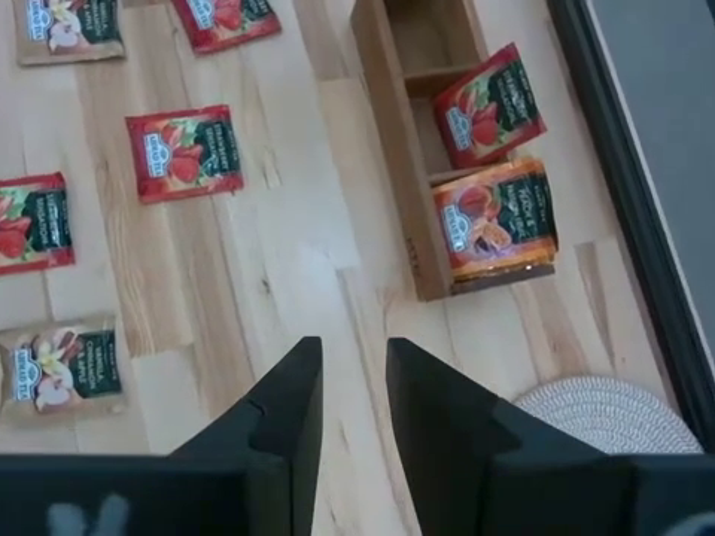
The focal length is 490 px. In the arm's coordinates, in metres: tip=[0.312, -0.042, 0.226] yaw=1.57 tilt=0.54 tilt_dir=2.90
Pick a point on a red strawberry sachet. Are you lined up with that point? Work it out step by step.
Red strawberry sachet: pixel (11, 213)
Going straight down, the gripper lands at: (276, 352)
Offset right in the picture ≈ -0.182 m
Offset up in the picture ≈ 0.092 m
Picture right, in the arm's axes = (cos(yaw), sin(yaw)) = (cos(1.57), sin(1.57)) = (0.001, 1.000)
Picture up, in the arm's axes = (-sin(yaw), cos(yaw)) = (-1.000, 0.001)
Move = offset right · picture right + offset up · picture up = -0.182 · (0.001, 1.000) + 0.092 · (-1.000, 0.001) = (-0.092, -0.182) m
Target = tip + move = (0.312, -0.042) + (-0.092, -0.182) = (0.220, -0.224) m
Distance to move = √((-0.092)² + (-0.182)²) = 0.204 m
Lined up (within 0.02 m)? 0.204 ≥ 0.02, so no
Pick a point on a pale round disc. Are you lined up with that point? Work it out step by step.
Pale round disc: pixel (599, 408)
Going straight down, the gripper lands at: (276, 352)
Offset right in the picture ≈ 0.248 m
Offset up in the picture ≈ -0.043 m
Picture right, in the arm's axes = (cos(yaw), sin(yaw)) = (cos(1.57), sin(1.57)) = (0.001, 1.000)
Picture up, in the arm's axes = (-sin(yaw), cos(yaw)) = (-1.000, 0.001)
Move = offset right · picture right + offset up · picture up = 0.248 · (0.001, 1.000) + (-0.043) · (-1.000, 0.001) = (0.043, 0.248) m
Target = tip + move = (0.312, -0.042) + (0.043, 0.248) = (0.355, 0.206) m
Distance to move = √(0.043² + 0.248²) = 0.252 m
Lined up (within 0.02 m)? 0.252 ≥ 0.02, so no
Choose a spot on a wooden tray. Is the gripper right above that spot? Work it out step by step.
Wooden tray: pixel (420, 45)
Going straight down, the gripper lands at: (276, 352)
Offset right in the picture ≈ 0.115 m
Offset up in the picture ≈ 0.248 m
Picture right, in the arm's axes = (cos(yaw), sin(yaw)) = (cos(1.57), sin(1.57)) = (0.001, 1.000)
Picture up, in the arm's axes = (-sin(yaw), cos(yaw)) = (-1.000, 0.001)
Move = offset right · picture right + offset up · picture up = 0.115 · (0.001, 1.000) + 0.248 · (-1.000, 0.001) = (-0.248, 0.115) m
Target = tip + move = (0.312, -0.042) + (-0.248, 0.115) = (0.064, 0.073) m
Distance to move = √((-0.248)² + 0.115²) = 0.273 m
Lined up (within 0.02 m)? 0.273 ≥ 0.02, so no
